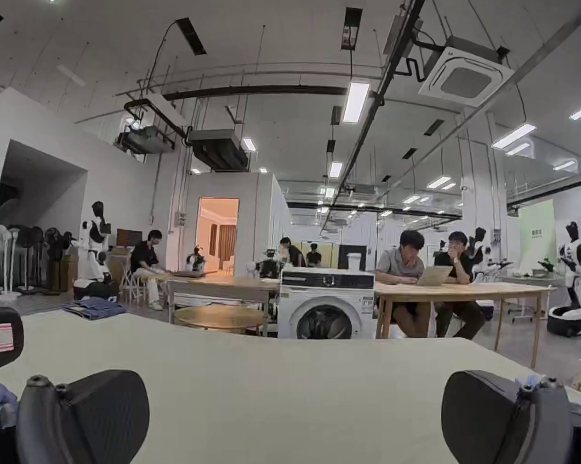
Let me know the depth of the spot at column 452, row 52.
Approximately 7.1 ft.

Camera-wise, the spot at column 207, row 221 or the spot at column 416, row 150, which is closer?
The spot at column 207, row 221.

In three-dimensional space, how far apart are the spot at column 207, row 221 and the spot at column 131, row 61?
Approximately 15.8 ft.

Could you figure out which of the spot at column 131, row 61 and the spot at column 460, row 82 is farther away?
The spot at column 131, row 61.

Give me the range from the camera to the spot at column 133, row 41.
Approximately 13.5 ft.

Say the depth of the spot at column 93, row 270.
Approximately 10.4 ft.

